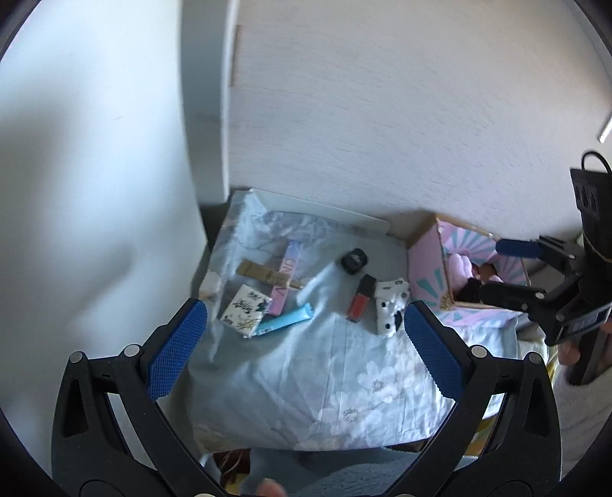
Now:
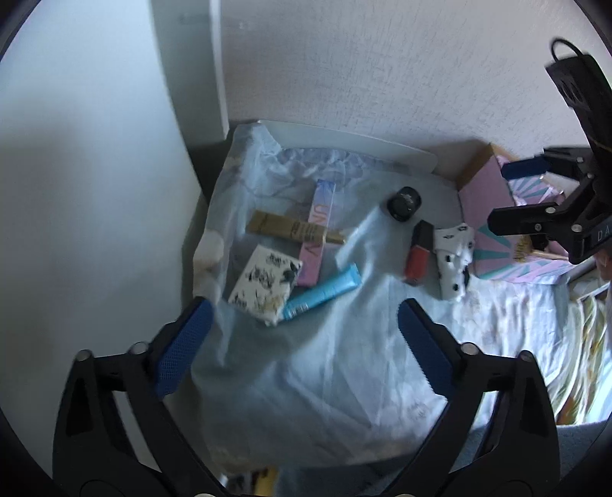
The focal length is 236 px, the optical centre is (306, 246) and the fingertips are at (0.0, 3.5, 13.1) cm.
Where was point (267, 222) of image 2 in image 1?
[251, 268]
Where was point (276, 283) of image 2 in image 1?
[253, 311]
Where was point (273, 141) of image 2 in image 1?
[260, 205]
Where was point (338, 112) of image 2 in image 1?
[309, 188]
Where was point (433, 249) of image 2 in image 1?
[373, 296]
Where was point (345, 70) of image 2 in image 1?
[315, 159]
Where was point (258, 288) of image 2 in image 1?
[241, 313]
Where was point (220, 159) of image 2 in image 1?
[221, 218]
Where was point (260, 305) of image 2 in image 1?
[241, 324]
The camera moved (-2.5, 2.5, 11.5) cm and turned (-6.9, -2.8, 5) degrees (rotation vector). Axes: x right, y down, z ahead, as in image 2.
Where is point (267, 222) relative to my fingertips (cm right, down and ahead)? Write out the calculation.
Match in image 1: (251, 268)
Lens distortion: too large to triangulate
Depth by eye ≈ 27.3 cm
Right of the camera = (x - centre x) * depth / focal length = (267 - 306) * 27.3 / 236 = -4.5 cm
Down from the camera = (y - centre y) * depth / focal length = (222 - 246) * 27.3 / 236 = -2.8 cm
Offset = (right, down, depth) - fingertips = (-4.5, -2.8, 27.3) - (0.0, 3.5, 13.1) = (-4.5, -6.3, 14.2) cm
Would the fingertips close on that exact spot? no
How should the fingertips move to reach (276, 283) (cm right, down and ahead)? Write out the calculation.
Match in image 1: (253, 311)
Lens distortion: small
With the camera's turn undone = (253, 311) rotated by (6.9, 2.8, -5) degrees = (271, 285)
Shift in x = 271 - 276 = -5 px, too small to triangulate
Depth by eye ≈ 24.3 cm
Right of the camera = (x - centre x) * depth / focal length = (276 - 306) * 24.3 / 236 = -3.1 cm
Down from the camera = (y - centre y) * depth / focal length = (283 - 246) * 24.3 / 236 = 3.8 cm
Offset = (right, down, depth) - fingertips = (-3.1, 3.8, 24.3) - (0.0, 3.5, 13.1) = (-3.1, 0.3, 11.2) cm
Would the fingertips close on that exact spot? no
